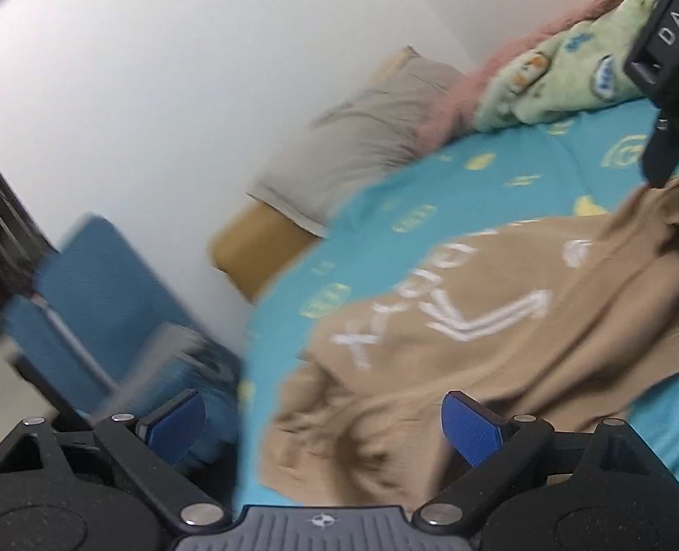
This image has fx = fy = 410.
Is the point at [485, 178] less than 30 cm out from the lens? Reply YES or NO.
NO.

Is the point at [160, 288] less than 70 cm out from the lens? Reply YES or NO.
NO.

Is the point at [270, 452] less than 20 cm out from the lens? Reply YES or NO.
NO.

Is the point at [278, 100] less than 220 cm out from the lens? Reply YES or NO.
YES.

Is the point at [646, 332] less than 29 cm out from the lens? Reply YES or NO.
YES.

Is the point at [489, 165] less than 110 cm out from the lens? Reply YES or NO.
YES.

